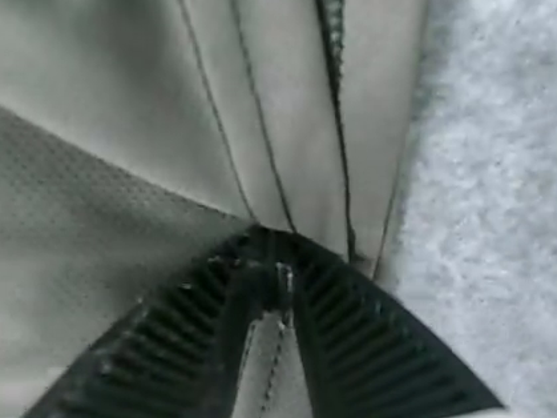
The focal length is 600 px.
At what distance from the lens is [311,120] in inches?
4.11

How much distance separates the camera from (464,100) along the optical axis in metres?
0.10

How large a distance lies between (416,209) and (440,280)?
0.02 metres

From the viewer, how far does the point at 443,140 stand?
10.2 centimetres

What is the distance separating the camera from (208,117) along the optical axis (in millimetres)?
110

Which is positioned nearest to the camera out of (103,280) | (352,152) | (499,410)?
(499,410)

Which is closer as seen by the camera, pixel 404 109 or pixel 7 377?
pixel 404 109

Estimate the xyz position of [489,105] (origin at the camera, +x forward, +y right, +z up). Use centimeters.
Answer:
(9.6, 3.5, 1.7)

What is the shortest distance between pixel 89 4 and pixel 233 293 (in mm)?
55

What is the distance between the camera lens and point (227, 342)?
104 mm

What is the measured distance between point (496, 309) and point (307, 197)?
0.153ft

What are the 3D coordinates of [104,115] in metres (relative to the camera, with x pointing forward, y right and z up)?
(0.110, -0.031, 0.017)

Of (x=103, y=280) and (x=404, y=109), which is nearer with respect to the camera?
(x=404, y=109)

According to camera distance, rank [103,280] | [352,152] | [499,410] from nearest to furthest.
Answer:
[499,410], [352,152], [103,280]

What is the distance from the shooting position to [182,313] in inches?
4.17

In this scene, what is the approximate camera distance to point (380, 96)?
0.323 ft

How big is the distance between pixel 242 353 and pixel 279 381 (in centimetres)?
3.1

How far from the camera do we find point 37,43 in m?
0.10

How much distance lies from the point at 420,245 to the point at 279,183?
0.099 feet

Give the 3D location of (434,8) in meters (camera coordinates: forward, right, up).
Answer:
(0.088, 0.023, 0.030)

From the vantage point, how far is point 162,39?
0.10m
